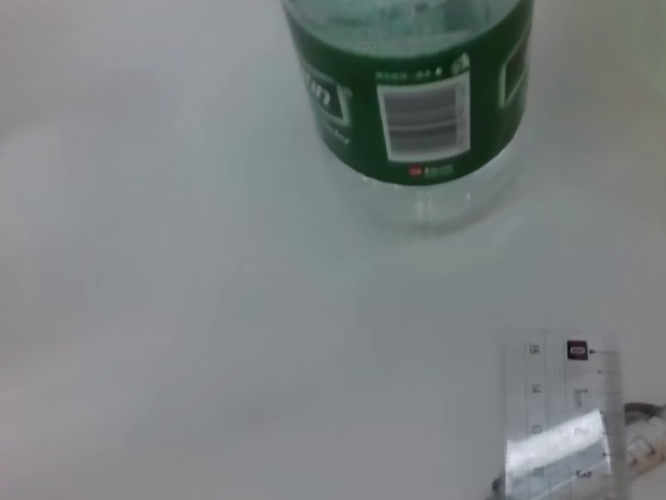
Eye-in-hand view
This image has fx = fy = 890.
### Estimate the camera's range to point <138, 146>. Answer in cm. Reply in plain English.
The z-distance from the camera to point <138, 146> is 28.7 centimetres.

### From the camera's point of view, is the bottle at <403, 37> or the ruler at <565, 462> farther away? Reply in plain English.
Comparing how far the ruler at <565, 462> and the bottle at <403, 37> are from the camera, the farther is the ruler.

### Is point <484, 358> out past 9.7 centimetres from the camera?
Yes

